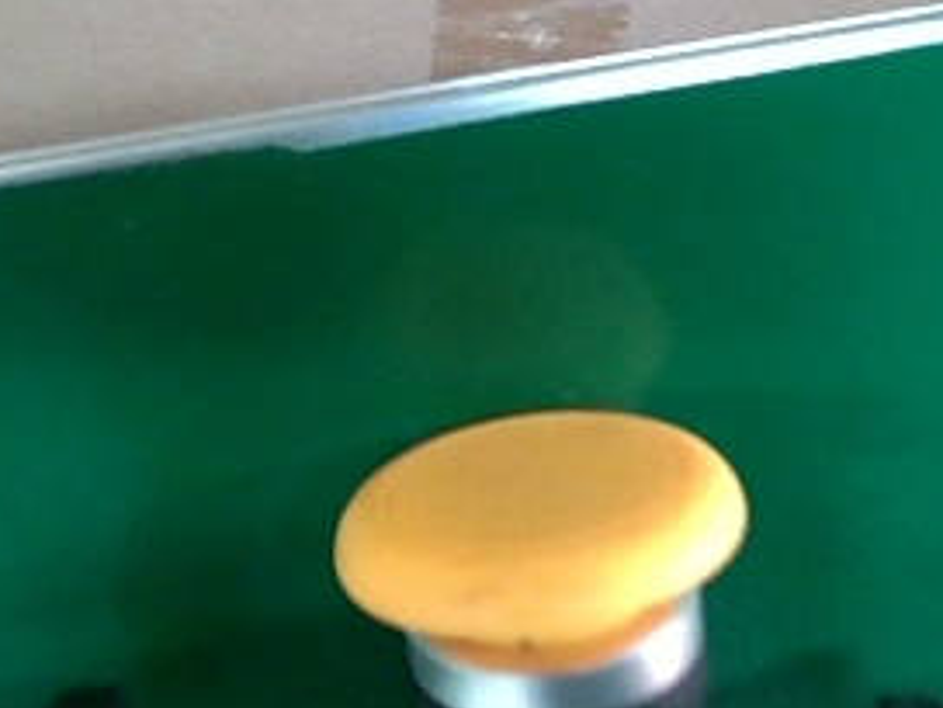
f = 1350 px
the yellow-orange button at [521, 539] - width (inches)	1.5
